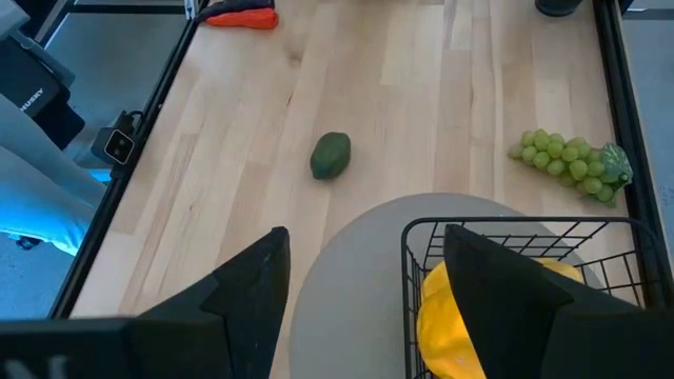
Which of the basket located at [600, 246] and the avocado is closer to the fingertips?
the avocado
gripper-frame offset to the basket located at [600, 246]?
right by 31.5 cm, down by 15.7 cm, forward by 26.5 cm
